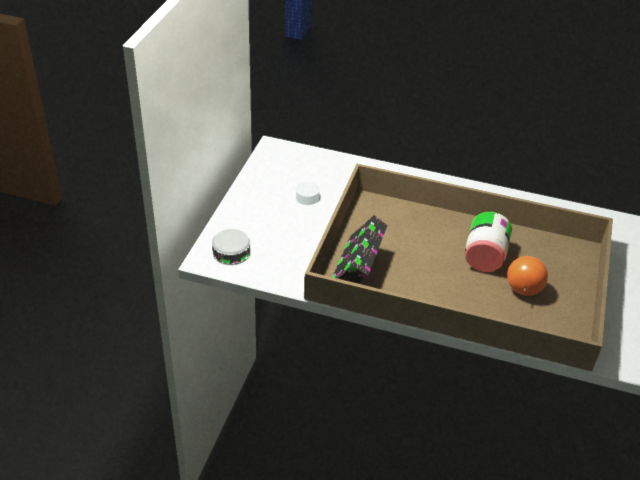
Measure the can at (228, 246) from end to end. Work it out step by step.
Actual size ≈ 8.3 cm
Endpoints: (212, 246), (250, 246)
Apparent size = 250 − 212 = 38 px
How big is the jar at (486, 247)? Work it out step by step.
Actual size ≈ 12.9 cm
Endpoints: (481, 270), (495, 213)
Apparent size = √((495 − 481)² + (270 − 213)²) = 59 px
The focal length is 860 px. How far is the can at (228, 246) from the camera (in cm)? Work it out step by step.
Depth = focal length × actual size ÷ apparent size = 860 × 8.3 ÷ 38 = 187.8 cm
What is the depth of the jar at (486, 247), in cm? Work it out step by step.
Depth = focal length × actual size ÷ apparent size = 860 × 12.9 ÷ 59 = 188.0 cm
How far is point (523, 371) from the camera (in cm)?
287.6
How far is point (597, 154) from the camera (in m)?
3.815
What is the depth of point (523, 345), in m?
1.702
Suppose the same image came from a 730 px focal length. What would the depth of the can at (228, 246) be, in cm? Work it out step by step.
Depth = focal length × actual size ÷ apparent size = 730 × 8.3 ÷ 38 = 159.4 cm
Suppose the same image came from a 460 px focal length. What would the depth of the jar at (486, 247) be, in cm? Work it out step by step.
Depth = focal length × actual size ÷ apparent size = 460 × 12.9 ÷ 59 = 100.6 cm
